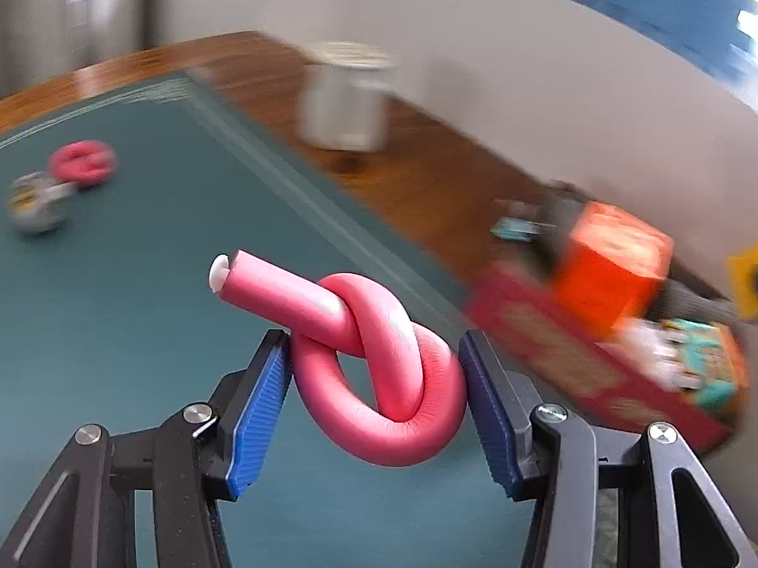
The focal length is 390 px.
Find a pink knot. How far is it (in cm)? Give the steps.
Position in the image: (349, 315)
Edges: (295, 380), (397, 300)
Apparent size = √((397 - 295)² + (380 - 300)²) = 130 px
Physical size ≈ 3.6 cm
Depth = focal length · physical size / apparent size = 390 · 3.6 / 130 = 10.8 cm
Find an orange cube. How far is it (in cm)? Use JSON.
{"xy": [614, 266], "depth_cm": 18.8}
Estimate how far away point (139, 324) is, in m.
0.22
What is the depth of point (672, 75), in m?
0.29
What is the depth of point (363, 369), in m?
0.23
